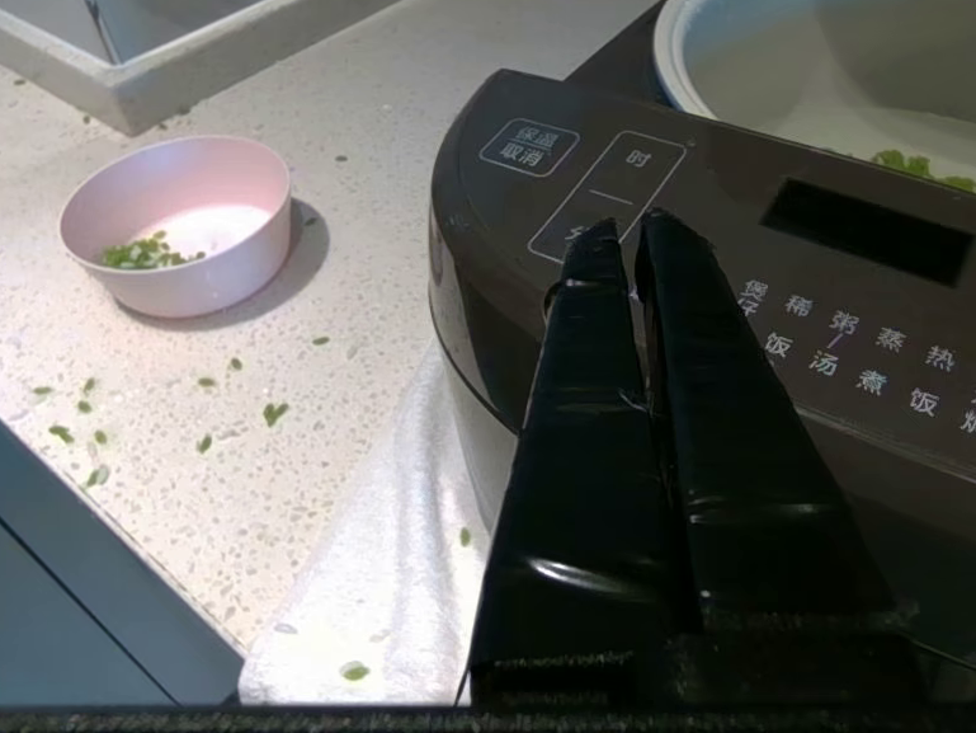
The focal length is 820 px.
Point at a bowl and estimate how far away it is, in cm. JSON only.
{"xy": [199, 188], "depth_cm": 48.9}
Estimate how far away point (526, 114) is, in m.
0.215
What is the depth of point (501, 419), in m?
0.196
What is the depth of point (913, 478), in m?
0.137
